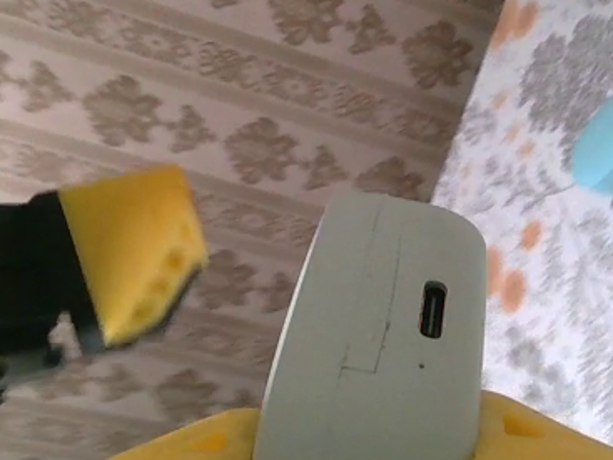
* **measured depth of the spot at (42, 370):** 8.7 inches.
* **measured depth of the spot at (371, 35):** 24.2 inches.
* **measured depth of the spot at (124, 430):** 28.7 inches.
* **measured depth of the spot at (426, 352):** 3.1 inches.
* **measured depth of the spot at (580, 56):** 16.1 inches.
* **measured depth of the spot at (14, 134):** 24.1 inches.
